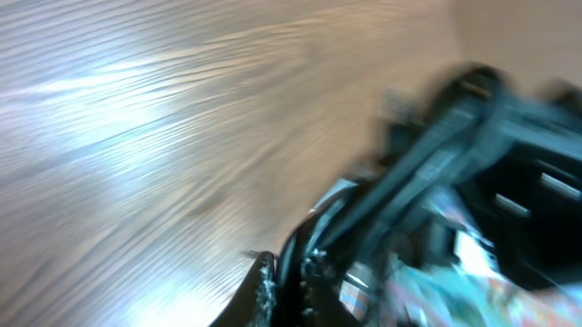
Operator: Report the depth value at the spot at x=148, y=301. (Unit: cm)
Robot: Its depth is about 34.6 cm.
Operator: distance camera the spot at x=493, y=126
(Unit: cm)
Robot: I'd estimate 12.5 cm.
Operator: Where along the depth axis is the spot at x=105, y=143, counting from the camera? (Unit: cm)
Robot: It's about 32.7 cm away.
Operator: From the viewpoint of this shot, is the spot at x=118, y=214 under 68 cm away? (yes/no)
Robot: yes
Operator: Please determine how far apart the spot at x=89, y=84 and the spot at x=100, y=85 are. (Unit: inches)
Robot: It's about 0.4 in.
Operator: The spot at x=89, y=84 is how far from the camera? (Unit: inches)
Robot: The spot at x=89, y=84 sits about 12.6 in away.
